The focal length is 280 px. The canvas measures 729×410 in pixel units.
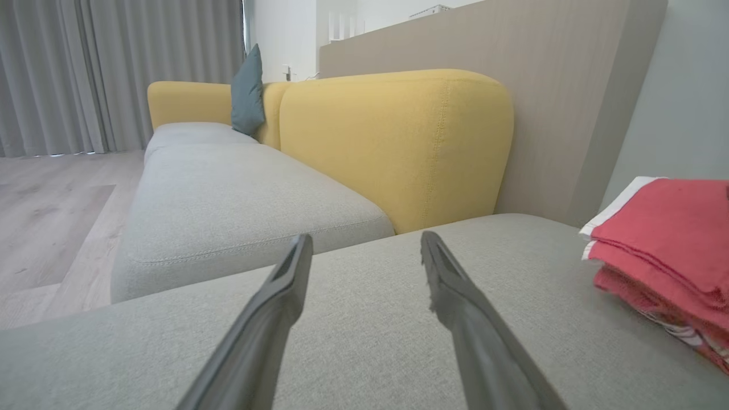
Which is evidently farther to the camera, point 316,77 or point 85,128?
point 85,128

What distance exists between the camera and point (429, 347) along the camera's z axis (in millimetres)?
247

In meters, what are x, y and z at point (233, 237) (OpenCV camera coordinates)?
(-0.240, 0.037, 0.510)

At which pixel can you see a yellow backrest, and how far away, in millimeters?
[399, 142], 696 millimeters

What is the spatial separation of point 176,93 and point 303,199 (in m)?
2.314

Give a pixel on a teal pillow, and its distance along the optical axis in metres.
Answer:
[248, 94], 1.624 metres

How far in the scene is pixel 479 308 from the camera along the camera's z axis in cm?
7.0

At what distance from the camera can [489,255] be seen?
0.416 metres

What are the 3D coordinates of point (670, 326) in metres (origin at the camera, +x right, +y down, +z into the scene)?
(0.333, 0.119, 0.284)

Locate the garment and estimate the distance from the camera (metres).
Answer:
(666, 245), 0.266 metres

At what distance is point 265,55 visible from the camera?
8.400 feet

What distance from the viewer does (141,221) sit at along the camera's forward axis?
0.536 meters

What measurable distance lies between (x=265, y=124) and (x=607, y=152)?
1.599 meters

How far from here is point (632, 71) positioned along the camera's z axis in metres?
0.633

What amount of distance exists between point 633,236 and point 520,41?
655 mm

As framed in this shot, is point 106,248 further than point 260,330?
Yes

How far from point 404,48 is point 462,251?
3.168 feet

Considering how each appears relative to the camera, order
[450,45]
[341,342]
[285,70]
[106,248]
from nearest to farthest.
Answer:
[341,342] < [450,45] < [106,248] < [285,70]

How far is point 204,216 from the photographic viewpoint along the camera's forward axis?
54.1cm

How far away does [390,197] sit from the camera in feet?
2.455
